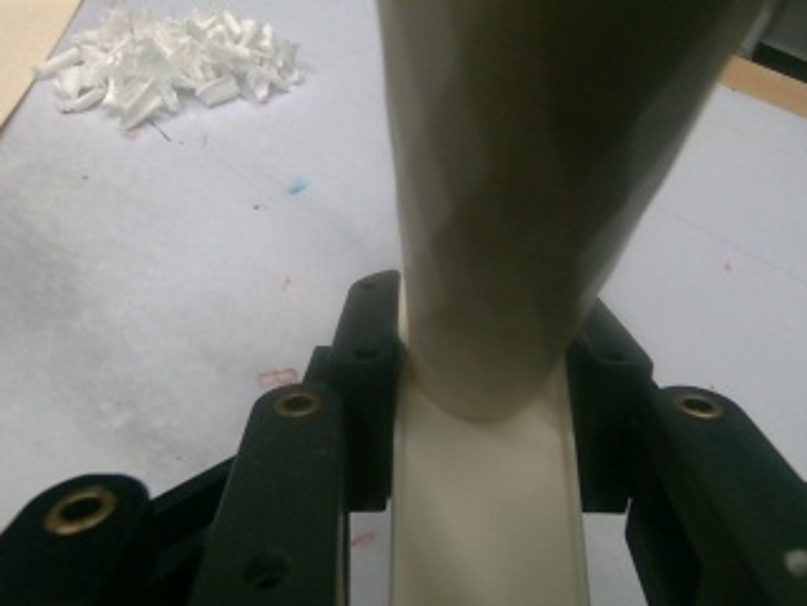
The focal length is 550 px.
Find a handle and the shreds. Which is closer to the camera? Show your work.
Handle: pixel (520, 190), depth ≈ 5.4 cm
Shreds: pixel (175, 56), depth ≈ 29.3 cm
Depths: 5.4 < 29.3
Closer: handle
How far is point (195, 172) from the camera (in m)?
0.268
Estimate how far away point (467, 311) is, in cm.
6.9
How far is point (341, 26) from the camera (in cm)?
37.3
